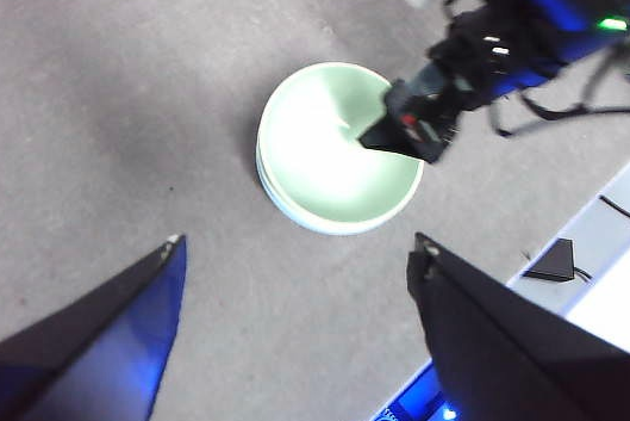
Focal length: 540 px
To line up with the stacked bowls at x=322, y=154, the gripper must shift right.
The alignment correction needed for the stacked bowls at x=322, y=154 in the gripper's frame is 0.021 meters right and 0.114 meters down.
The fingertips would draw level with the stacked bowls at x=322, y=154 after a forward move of 0.355 meters.
